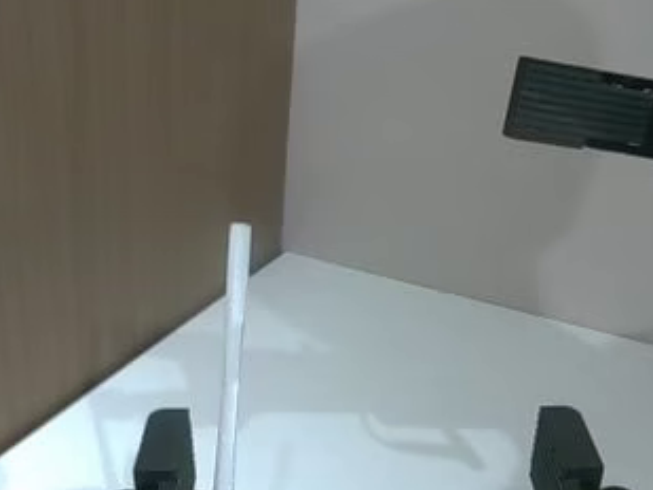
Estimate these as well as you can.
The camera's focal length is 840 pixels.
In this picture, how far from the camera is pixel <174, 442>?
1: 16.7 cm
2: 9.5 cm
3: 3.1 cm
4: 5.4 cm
1: 16.7 cm
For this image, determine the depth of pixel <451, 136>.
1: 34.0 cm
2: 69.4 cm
2: 69.4 cm
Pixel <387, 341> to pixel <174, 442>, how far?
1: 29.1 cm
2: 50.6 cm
2: 50.6 cm
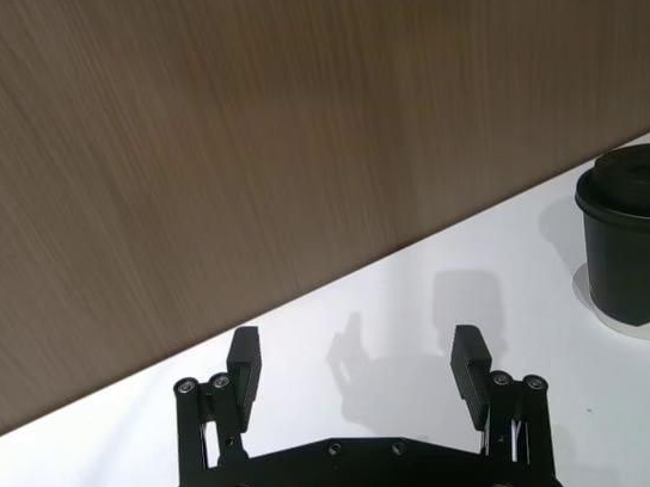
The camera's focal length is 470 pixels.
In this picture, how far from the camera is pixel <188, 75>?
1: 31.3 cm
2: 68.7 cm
1: 31.3 cm
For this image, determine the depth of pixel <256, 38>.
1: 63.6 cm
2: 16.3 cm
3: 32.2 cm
3: 32.2 cm
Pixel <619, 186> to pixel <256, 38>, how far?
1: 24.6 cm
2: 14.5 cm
1: 24.6 cm
